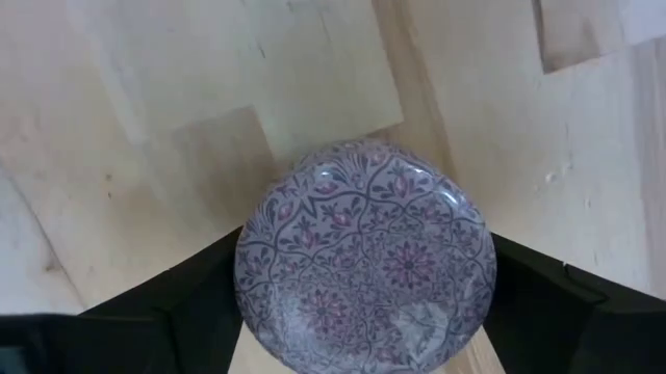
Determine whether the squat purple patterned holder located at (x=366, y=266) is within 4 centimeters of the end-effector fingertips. Yes
